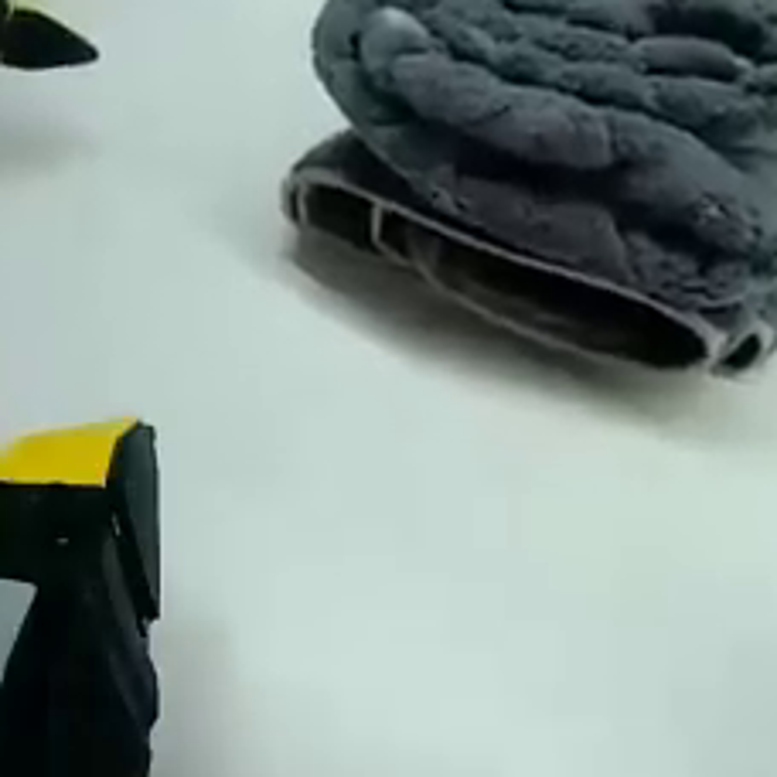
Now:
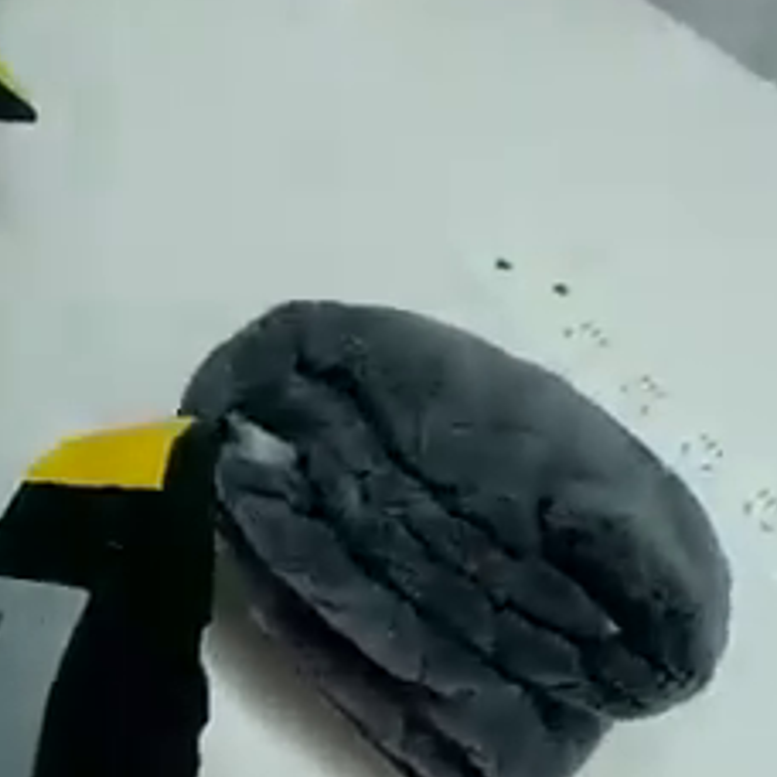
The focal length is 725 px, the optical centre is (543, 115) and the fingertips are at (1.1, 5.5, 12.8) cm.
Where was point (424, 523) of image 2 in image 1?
[550, 38]
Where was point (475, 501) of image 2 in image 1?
[586, 4]
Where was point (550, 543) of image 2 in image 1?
[662, 18]
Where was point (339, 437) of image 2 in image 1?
[455, 1]
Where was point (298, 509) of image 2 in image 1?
[443, 55]
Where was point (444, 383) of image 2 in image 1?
out of view
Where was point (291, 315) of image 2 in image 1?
out of view
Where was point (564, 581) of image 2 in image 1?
[687, 42]
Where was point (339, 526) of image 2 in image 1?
[481, 61]
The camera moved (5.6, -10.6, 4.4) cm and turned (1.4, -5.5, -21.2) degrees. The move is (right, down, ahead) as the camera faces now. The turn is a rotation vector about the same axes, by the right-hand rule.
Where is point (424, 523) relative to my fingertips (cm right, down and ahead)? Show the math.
Match in image 1: (550, 38)
Lens distortion: too large to triangulate
Depth by eye ≈ 14.9 cm
Right of the camera ≈ -2.8 cm
Down from the camera ≈ 9.6 cm
From the fingertips = (right, down, depth) - fingertips = (-2.8, 9.6, 14.9) - (1.1, 5.5, 12.8) = (-3.9, 4.1, 2.1) cm
Is that point where the fingertips would close? no
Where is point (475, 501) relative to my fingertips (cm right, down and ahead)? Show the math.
Match in image 1: (586, 4)
Lens distortion: too large to triangulate
Depth by eye ≈ 15.4 cm
Right of the camera ≈ -1.6 cm
Down from the camera ≈ 9.2 cm
From the fingertips = (right, down, depth) - fingertips = (-1.6, 9.2, 15.4) - (1.1, 5.5, 12.8) = (-2.7, 3.7, 2.6) cm
Is that point where the fingertips would close? no
